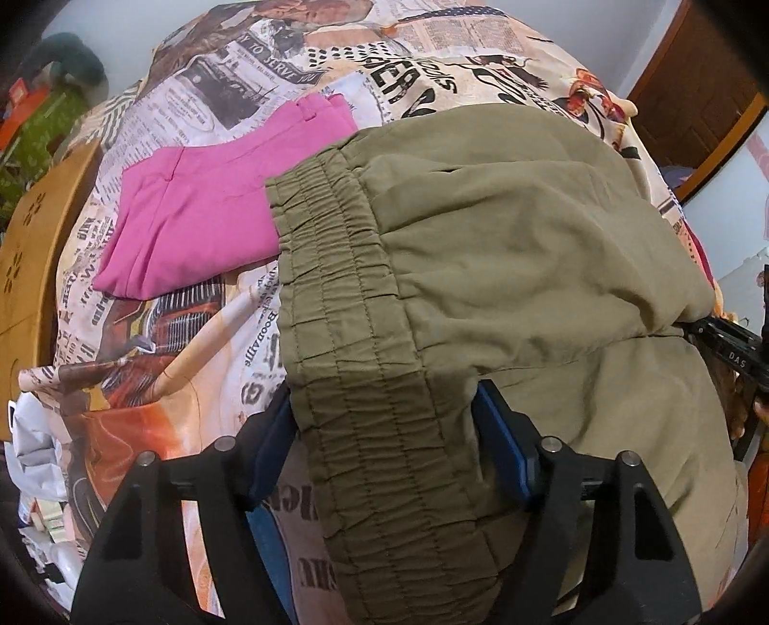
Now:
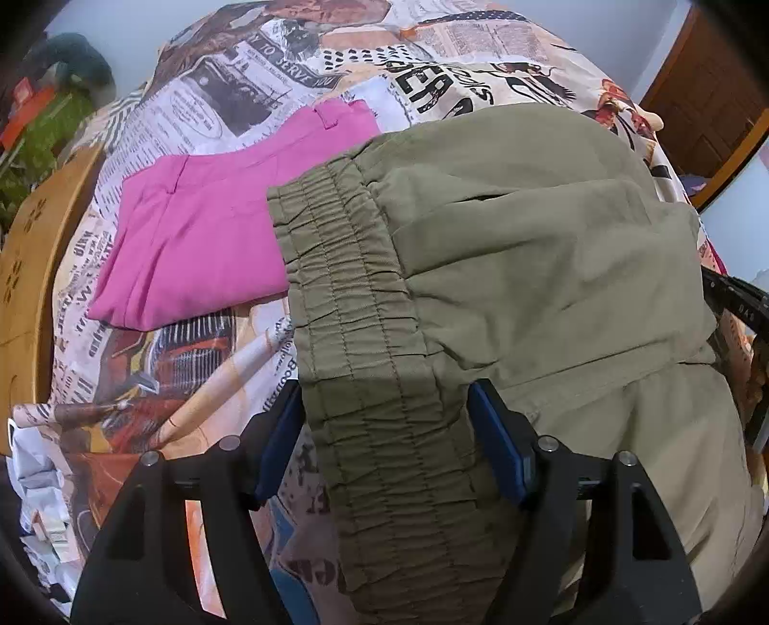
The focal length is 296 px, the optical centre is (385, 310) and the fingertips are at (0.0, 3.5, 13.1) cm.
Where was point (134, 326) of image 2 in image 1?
[134, 296]
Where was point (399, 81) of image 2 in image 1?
[374, 76]
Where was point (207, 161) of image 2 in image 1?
[201, 151]
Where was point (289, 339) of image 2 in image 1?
[269, 295]
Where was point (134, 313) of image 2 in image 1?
[135, 285]
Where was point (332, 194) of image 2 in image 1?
[322, 179]
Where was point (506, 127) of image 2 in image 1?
[472, 118]
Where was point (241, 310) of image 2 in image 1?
[230, 277]
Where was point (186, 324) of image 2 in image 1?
[181, 292]
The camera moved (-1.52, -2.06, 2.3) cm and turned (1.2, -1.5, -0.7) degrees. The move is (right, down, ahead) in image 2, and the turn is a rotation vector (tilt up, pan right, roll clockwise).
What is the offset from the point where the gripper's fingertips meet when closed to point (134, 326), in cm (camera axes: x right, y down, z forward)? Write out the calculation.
Same point in image 1: (134, 296)
Lens distortion: too large to triangulate
Estimated depth: about 14.9 cm
Right of the camera: about -17.4 cm
Down from the camera: about 1.1 cm
Offset = (right, down, depth) - fingertips = (-17.4, 1.1, 14.9) - (0.0, 3.5, 13.1) = (-17.4, -2.4, 1.8) cm
Would closing now pinch that exact spot? no
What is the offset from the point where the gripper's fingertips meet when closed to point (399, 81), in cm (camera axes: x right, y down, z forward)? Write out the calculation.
Same point in image 1: (374, 76)
Lens distortion: too large to triangulate
Estimated depth: about 21.0 cm
Right of the camera: about 1.3 cm
Down from the camera: about -20.7 cm
Offset = (right, down, depth) - fingertips = (1.3, -20.7, 21.0) - (0.0, 3.5, 13.1) = (1.3, -24.2, 7.9) cm
Would closing now pinch that exact spot? no
